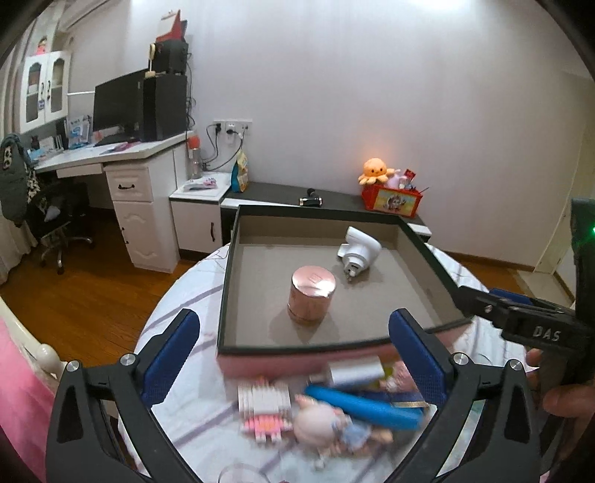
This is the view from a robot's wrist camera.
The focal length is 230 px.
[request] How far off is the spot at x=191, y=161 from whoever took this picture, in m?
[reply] 1.206 m
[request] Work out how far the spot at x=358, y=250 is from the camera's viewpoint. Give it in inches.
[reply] 11.8 in
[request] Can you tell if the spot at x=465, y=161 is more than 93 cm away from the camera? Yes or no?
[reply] Yes
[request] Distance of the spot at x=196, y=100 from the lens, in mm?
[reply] 1108 mm
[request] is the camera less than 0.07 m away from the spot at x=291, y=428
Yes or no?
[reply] No
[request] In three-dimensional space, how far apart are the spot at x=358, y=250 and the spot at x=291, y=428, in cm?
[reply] 23.1 cm
